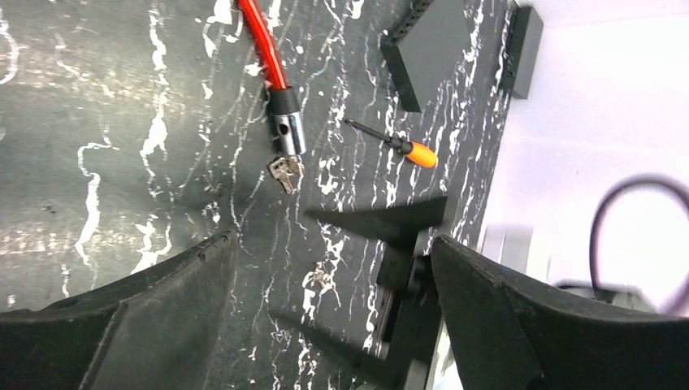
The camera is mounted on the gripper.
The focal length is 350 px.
Compute the lateral displacement of the key from the center of the fingertips.
A) left: 47 mm
B) right: 47 mm
Answer:
A)
Find the left/right offset of the orange-handled screwdriver relative to the tips of the gripper.
A) left: 98 mm
B) right: 98 mm
Answer:
B)
Should the hand be moved left or right to match up with the black slab?
A) right
B) left
Answer:
A)
